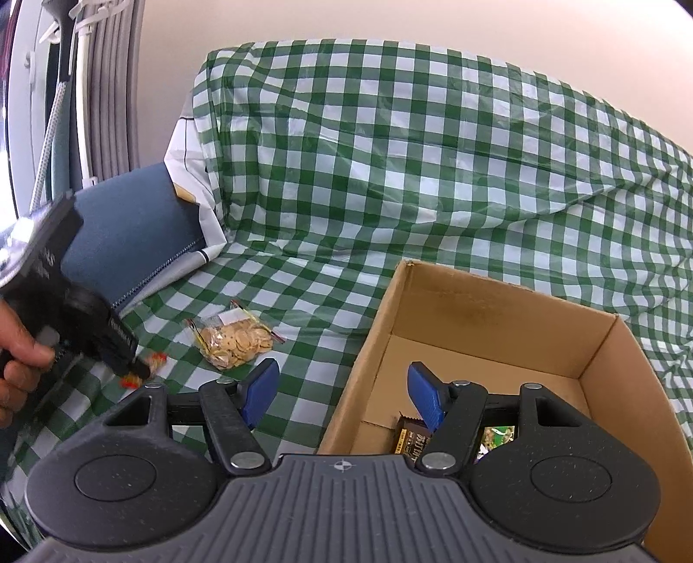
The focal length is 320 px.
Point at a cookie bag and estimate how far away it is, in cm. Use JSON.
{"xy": [234, 340], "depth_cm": 34.8}
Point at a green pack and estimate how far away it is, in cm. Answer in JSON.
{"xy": [496, 435], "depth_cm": 22.6}
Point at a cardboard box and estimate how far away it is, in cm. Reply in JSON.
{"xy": [498, 316], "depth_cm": 32.6}
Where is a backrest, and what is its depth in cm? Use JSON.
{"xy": [433, 152], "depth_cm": 51.7}
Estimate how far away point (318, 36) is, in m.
0.563
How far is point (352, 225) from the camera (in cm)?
56.4
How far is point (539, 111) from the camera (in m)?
0.456
